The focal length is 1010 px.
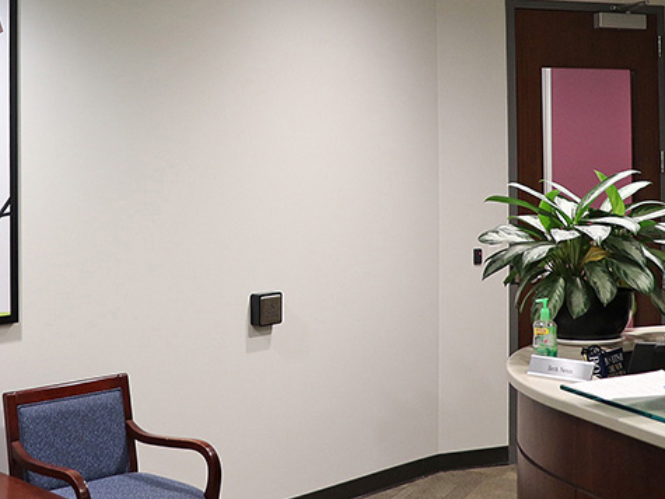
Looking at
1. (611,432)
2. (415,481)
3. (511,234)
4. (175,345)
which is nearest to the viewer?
(611,432)

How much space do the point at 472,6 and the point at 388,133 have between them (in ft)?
2.36

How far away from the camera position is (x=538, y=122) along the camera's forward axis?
4.41 metres

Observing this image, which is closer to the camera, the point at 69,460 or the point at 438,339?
the point at 69,460

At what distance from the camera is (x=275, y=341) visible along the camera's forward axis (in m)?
3.60

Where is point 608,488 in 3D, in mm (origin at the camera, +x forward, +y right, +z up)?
(2089, 540, -469)

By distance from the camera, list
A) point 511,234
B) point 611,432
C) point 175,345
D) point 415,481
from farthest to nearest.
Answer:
point 415,481
point 175,345
point 511,234
point 611,432

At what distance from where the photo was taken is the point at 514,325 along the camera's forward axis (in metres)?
4.41

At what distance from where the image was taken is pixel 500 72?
170 inches

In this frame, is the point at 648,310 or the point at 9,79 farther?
the point at 648,310

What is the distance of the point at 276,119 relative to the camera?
3547mm

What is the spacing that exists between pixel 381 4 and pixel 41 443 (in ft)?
6.98

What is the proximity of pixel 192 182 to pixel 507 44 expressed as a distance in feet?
5.55

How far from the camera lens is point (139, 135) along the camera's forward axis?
3.15m

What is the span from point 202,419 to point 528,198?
1853 mm

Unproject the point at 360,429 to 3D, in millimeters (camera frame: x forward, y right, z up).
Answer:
(3952, 103, -688)

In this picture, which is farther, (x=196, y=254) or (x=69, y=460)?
(x=196, y=254)

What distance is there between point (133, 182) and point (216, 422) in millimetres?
869

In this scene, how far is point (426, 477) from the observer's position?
425cm

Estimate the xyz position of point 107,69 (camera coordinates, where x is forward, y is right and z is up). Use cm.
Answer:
(305, -69, 55)

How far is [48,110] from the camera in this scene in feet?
9.58

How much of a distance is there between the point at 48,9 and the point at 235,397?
1434 mm

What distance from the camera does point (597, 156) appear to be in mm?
4539
